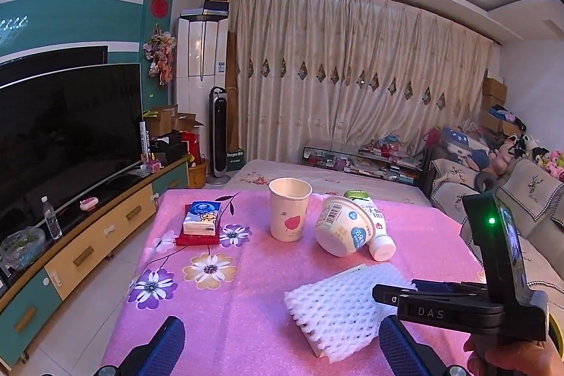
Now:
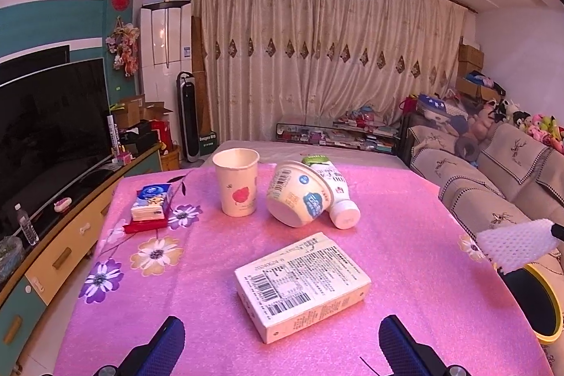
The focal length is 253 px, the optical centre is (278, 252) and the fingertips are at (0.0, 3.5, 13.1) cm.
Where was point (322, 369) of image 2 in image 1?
out of view
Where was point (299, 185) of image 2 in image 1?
[348, 220]
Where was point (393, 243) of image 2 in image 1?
[421, 276]
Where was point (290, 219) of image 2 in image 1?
[337, 250]
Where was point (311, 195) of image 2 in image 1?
[357, 230]
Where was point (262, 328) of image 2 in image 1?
[314, 344]
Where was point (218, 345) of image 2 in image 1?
[274, 356]
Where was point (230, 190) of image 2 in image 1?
[284, 217]
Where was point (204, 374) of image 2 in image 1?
out of view
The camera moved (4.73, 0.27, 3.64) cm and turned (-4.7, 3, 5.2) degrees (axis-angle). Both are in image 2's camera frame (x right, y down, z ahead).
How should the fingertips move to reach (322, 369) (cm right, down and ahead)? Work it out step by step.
Same point in image 1: out of view, so can't triangulate
Depth by eye ~ 20.1 cm
Right of the camera ~ 3.8 cm
Down from the camera ~ 10.2 cm
From the fingertips = (right, down, depth) - fingertips = (3.8, 10.2, 20.1) - (0.0, 3.5, 13.1) = (3.8, 6.7, 7.0) cm
Is that point where the fingertips would close? no
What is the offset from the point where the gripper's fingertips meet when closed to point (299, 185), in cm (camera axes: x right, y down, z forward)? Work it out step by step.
Same point in image 1: (348, 220)
Lens distortion: too large to triangulate
Depth by eye ~ 30.1 cm
Right of the camera ~ 2.5 cm
Down from the camera ~ -8.2 cm
From the fingertips = (right, down, depth) - fingertips = (2.5, -8.2, 30.1) - (0.0, 3.5, 13.1) = (2.5, -11.7, 17.0) cm
Is that point where the fingertips would close? no
